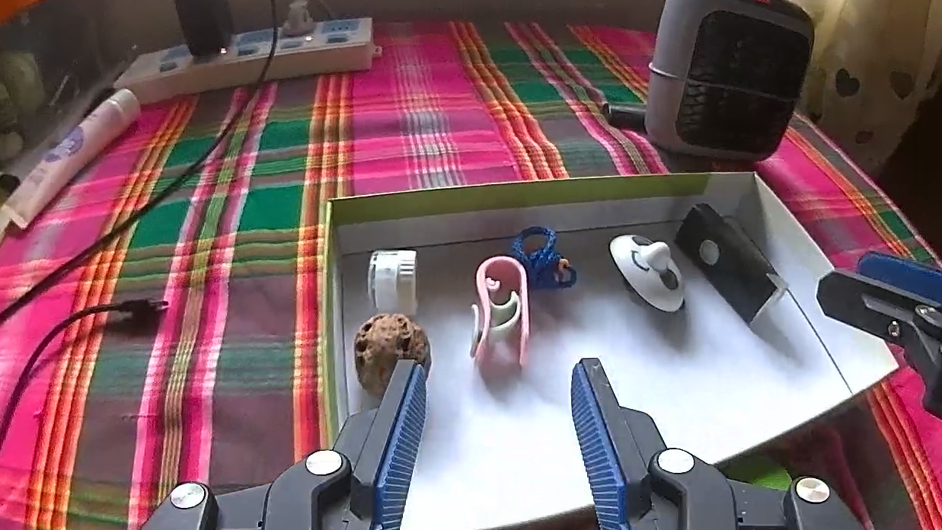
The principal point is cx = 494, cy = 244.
What are the camera-frame x, y, z coordinates of the pink clip, in m? The axes are x right, y down, z forward. 0.002, 0.023, 0.191
What is the 3D position of the brown walnut relative to the camera, given as x, y, z in m with axes x right, y down, z forward? -0.037, 0.033, 0.158
Where in 3D space is the white round knob, relative to the camera? Use the camera axes x right, y down, z forward and give the answer in m. 0.068, 0.008, 0.204
Please state where the black bar is relative to the camera as three numbers (x, y, z) in m, using axes x right, y down, z forward. 0.117, 0.005, 0.217
What is the camera-relative position of the grey fan heater, in m, with the axes x right, y down, z forward? 0.148, -0.118, 0.264
